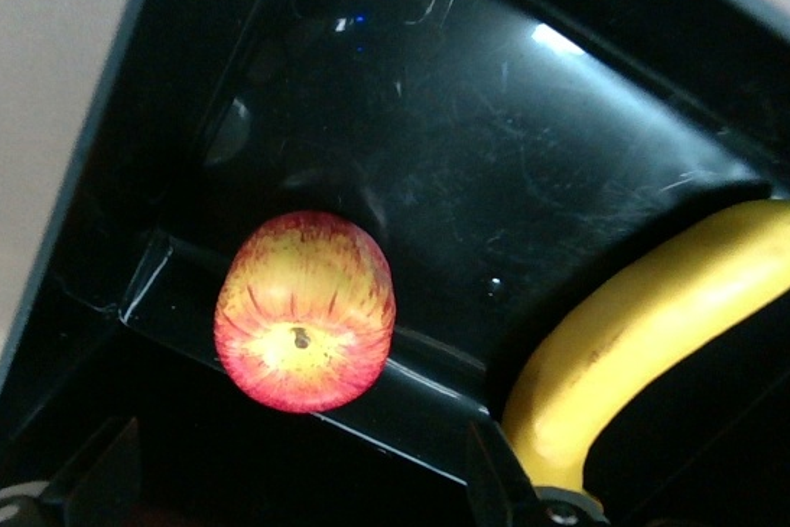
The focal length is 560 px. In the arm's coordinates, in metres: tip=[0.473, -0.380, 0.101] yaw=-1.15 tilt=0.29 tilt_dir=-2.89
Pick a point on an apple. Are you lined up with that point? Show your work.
Apple: at (306, 298)
Where the gripper would land: (315, 366)
Error right in the picture ≈ -0.003 m
Error up in the picture ≈ 0.029 m
Picture right, in the arm's axes = (cos(yaw), sin(yaw)) = (cos(-1.15), sin(-1.15)) = (0.408, -0.913)
Picture up, in the arm's axes = (-sin(yaw), cos(yaw)) = (0.913, 0.408)
Move = error right * picture right + error up * picture up = -0.003 * (0.408, -0.913) + 0.029 * (0.913, 0.408) = (0.025, 0.015) m
New position = tip + move = (0.473, -0.380) + (0.025, 0.015) = (0.498, -0.365) m
Distance to move = sqrt(0.025^2 + 0.015^2) = 0.029 m
Lined up (within 0.02 m)? 0.029 >= 0.02, so no
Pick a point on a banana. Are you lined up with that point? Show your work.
Banana: at (727, 267)
Where the gripper would land: (315, 366)
Error right in the picture ≈ 0.156 m
Error up in the picture ≈ 0.026 m
Picture right, in the arm's axes = (cos(yaw), sin(yaw)) = (cos(-1.15), sin(-1.15)) = (0.408, -0.913)
Picture up, in the arm's axes = (-sin(yaw), cos(yaw)) = (0.913, 0.408)
Move = error right * picture right + error up * picture up = 0.156 * (0.408, -0.913) + 0.026 * (0.913, 0.408) = (0.087, -0.132) m
New position = tip + move = (0.473, -0.380) + (0.087, -0.132) = (0.560, -0.512) m
Distance to move = sqrt(0.087^2 + (-0.132)^2) = 0.158 m
Lined up (within 0.02 m)? 0.158 >= 0.02, so no
